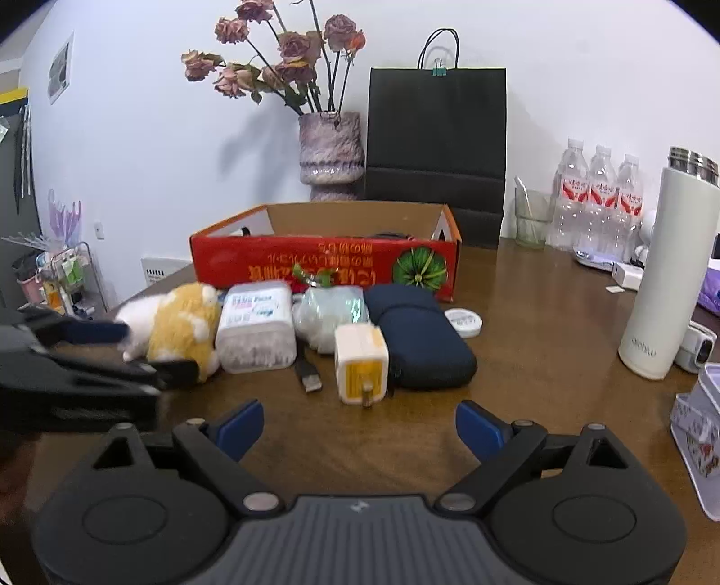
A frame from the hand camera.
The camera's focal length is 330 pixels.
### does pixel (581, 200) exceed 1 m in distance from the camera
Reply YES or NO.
NO

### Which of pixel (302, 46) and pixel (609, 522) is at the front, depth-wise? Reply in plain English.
Going with pixel (609, 522).

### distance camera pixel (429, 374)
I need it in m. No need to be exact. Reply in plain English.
It's roughly 0.22 m from the lens.

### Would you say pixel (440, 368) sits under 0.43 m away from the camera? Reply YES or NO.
YES

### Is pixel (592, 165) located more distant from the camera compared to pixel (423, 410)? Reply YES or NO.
YES

